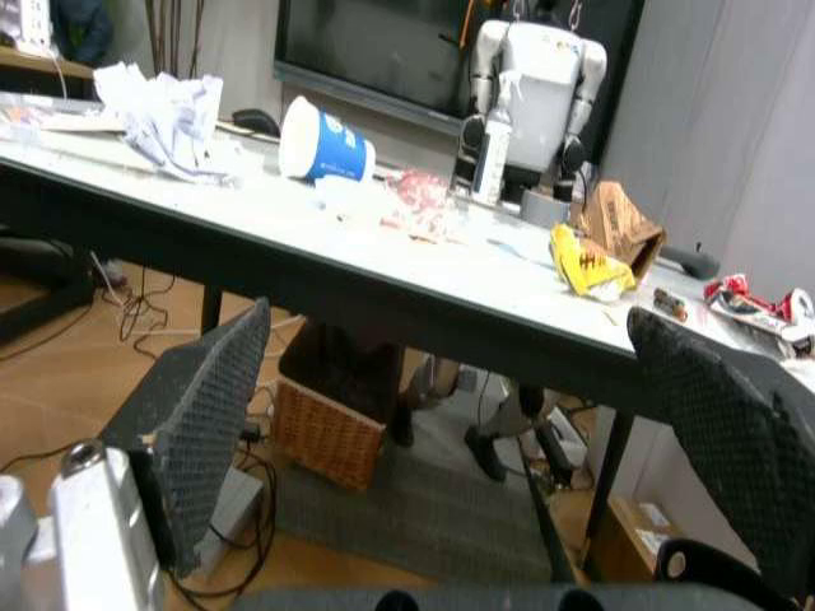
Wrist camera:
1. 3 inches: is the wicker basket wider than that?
Yes.
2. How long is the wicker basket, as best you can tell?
11.6 inches.
